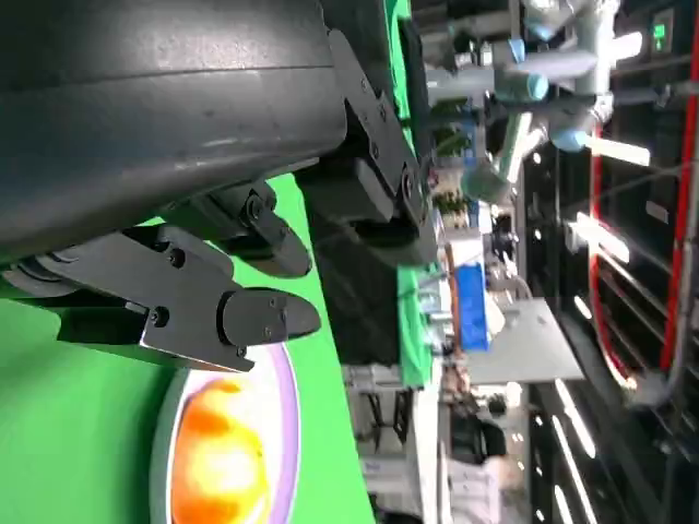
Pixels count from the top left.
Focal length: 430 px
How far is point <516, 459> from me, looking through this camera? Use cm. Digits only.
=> 569
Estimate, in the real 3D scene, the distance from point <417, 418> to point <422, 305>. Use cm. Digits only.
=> 36
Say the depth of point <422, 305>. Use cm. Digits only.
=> 110
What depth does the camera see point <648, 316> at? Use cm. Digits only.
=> 515
